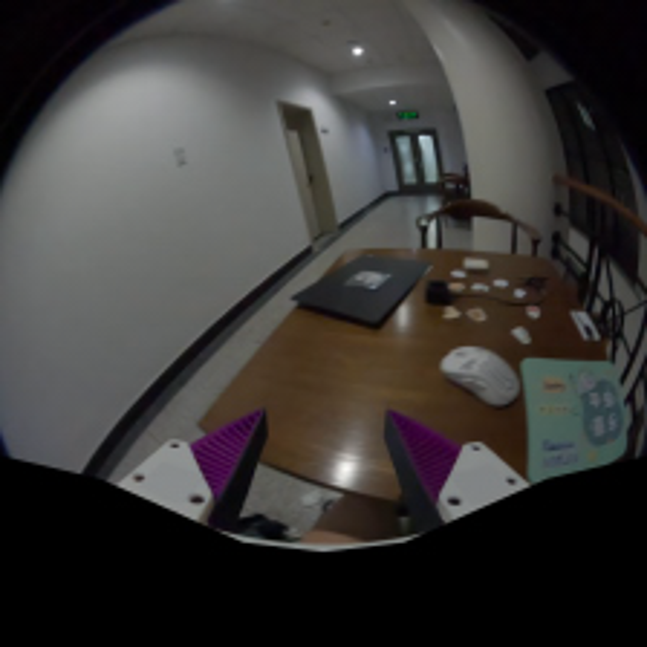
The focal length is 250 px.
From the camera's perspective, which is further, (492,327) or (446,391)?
(492,327)

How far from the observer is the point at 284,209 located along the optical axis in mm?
2638

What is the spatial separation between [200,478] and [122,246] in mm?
1711

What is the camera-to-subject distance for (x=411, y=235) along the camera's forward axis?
3.359 m

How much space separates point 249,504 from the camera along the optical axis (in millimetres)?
876

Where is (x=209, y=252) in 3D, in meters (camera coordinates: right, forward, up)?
(-0.926, 1.843, 0.565)

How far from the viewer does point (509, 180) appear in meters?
1.023

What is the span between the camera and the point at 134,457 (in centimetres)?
112.0

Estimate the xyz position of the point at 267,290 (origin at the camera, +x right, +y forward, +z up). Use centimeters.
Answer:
(-59.5, 259.2, 33.9)

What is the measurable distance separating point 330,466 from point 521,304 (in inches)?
18.93

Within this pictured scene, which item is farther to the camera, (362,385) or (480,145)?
(480,145)

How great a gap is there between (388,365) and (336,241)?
3563 mm

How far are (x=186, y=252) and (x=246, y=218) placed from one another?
0.753 m

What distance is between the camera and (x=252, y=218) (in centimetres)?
221.4

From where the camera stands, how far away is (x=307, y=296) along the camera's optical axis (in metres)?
0.577

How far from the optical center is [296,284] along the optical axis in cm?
267.9

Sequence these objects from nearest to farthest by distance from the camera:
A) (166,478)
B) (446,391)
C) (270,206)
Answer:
1. (166,478)
2. (446,391)
3. (270,206)

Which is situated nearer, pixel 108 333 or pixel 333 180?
pixel 108 333

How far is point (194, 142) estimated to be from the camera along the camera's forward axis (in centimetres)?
138.0

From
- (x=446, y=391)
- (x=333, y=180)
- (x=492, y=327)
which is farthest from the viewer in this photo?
(x=333, y=180)

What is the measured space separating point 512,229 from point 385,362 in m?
1.263

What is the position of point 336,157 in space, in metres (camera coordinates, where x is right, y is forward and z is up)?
(0.211, 3.604, 2.786)

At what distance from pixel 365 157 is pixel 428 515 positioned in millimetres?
6033
